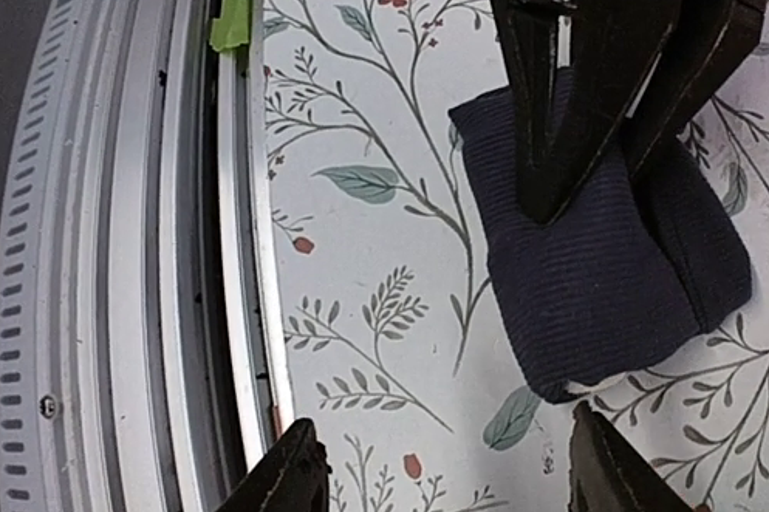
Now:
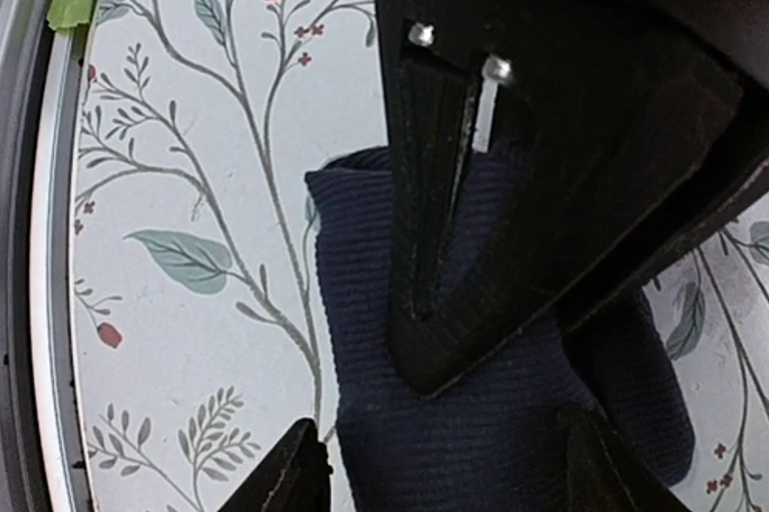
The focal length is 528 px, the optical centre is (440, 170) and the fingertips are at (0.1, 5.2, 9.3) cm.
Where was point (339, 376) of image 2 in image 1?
[486, 229]
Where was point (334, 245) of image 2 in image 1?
[475, 143]
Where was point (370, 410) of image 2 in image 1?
[509, 240]
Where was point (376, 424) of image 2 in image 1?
[514, 247]
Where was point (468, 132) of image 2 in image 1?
[553, 54]
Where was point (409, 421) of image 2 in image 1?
[536, 241]
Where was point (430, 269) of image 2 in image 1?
[541, 140]
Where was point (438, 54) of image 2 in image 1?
[529, 0]
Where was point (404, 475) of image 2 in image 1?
[539, 278]
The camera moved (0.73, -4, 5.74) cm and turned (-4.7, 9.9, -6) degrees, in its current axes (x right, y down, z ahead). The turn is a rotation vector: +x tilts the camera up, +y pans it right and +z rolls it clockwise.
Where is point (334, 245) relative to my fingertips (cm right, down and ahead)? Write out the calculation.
Match in image 1: (475, 143)
Lens distortion: small
With the camera's turn undone = (475, 143) rotated by (4.7, -9.9, 6) degrees = (389, 98)
Disparity in y = 98 - 245 = -147 px
Pixels from centre = 98 - 170 = -72 px
Depth = (focal length × move down - pixels from centre × move ahead) / disparity = (528 × (-4) - (-72) × 5.74) / (-147) = (-2112 - (-413.28)) / (-147) = -1698.72 / (-147) = 11.6 cm
Right of the camera = (x - centre x) × depth / focal length = (334 - 440) × 11.6 / 528 = -2.3 cm
Down from the camera = (y - centre y) × depth / focal length = (245 - 170) × 11.6 / 528 = 1.6 cm
Offset = (right, down, depth) - fingertips = (-2.3, 1.6, 11.6) - (0.1, 5.2, 9.3) = (-2.4, -3.6, 2.3) cm
If I closed now, would that point be between the fingertips? no
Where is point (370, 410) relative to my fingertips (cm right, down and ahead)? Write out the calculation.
Match in image 1: (509, 240)
Lens distortion: too large to triangulate
Estimated depth ≈ 9.7 cm
Right of the camera ≈ -1.4 cm
Down from the camera ≈ 4.8 cm
Offset = (right, down, depth) - fingertips = (-1.4, 4.8, 9.7) - (0.1, 5.2, 9.3) = (-1.5, -0.4, 0.4) cm
If I closed now, would that point be between the fingertips? maybe
